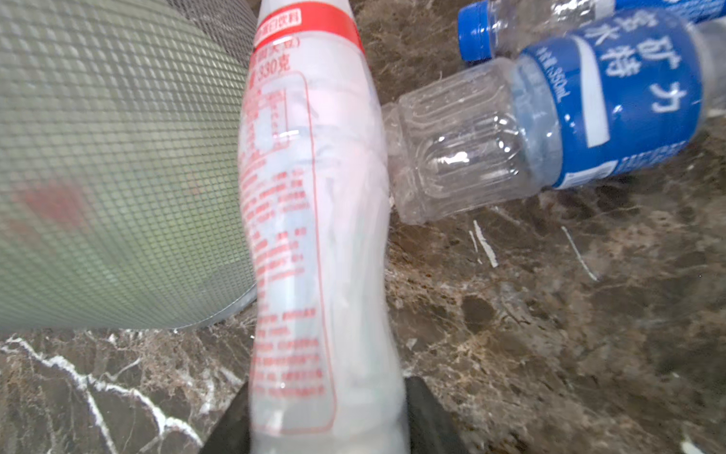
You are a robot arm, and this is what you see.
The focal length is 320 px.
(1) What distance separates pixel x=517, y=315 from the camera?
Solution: 172mm
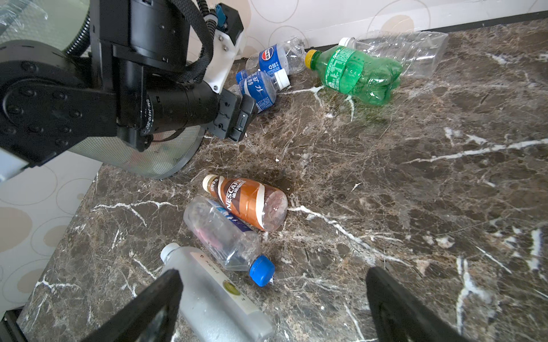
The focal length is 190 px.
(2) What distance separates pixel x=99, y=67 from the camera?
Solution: 148mm
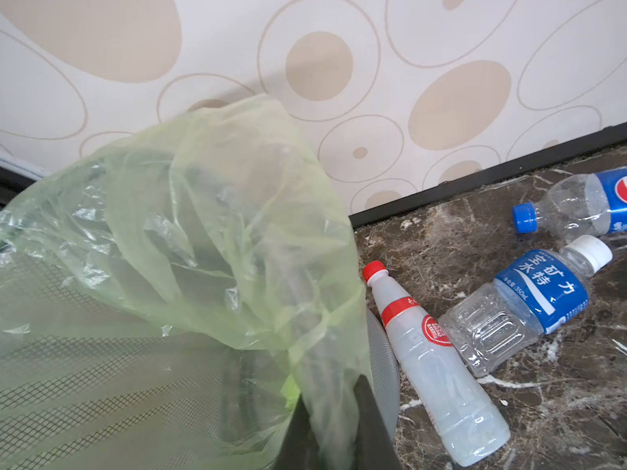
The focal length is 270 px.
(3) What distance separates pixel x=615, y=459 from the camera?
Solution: 209mm
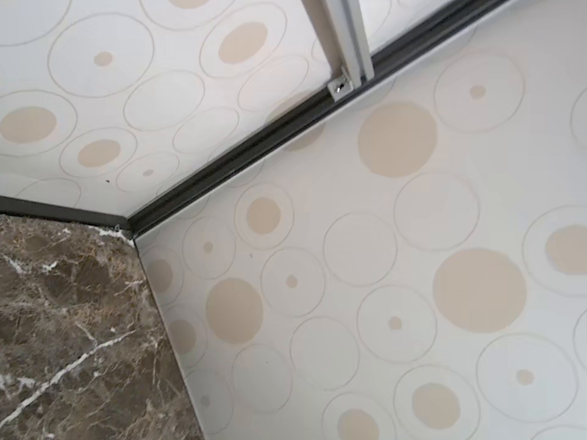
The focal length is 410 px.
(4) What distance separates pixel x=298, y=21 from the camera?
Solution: 484mm
